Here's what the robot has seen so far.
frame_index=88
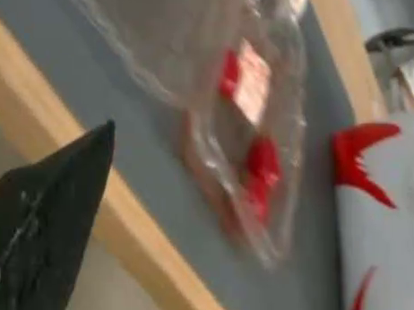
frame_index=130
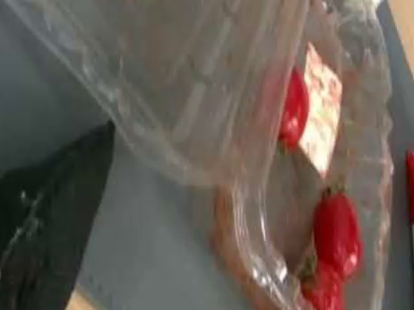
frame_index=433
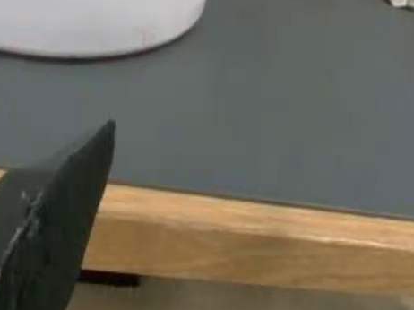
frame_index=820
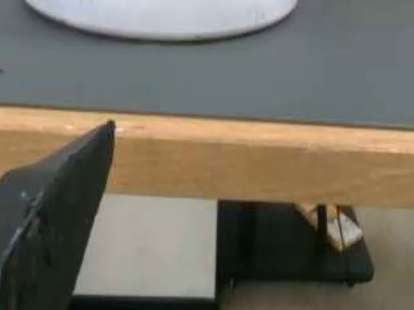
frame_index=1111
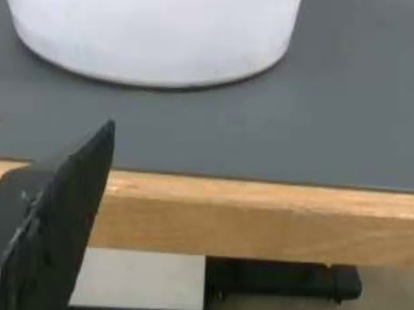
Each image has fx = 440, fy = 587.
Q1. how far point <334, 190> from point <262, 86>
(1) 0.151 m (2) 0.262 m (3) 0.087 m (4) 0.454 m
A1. (3) 0.087 m

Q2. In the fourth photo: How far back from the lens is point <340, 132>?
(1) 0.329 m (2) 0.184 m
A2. (2) 0.184 m

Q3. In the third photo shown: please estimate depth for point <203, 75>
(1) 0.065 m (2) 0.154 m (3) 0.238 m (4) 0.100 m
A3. (3) 0.238 m

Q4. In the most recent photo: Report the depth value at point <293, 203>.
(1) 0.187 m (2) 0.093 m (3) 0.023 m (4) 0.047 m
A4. (1) 0.187 m

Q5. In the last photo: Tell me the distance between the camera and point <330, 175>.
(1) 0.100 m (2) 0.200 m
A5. (2) 0.200 m

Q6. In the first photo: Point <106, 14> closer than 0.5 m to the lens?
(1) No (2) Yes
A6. (2) Yes

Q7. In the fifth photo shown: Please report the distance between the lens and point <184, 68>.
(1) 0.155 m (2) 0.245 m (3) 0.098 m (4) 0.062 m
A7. (2) 0.245 m

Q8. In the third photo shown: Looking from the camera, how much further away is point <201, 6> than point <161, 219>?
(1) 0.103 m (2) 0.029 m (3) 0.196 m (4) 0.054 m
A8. (1) 0.103 m

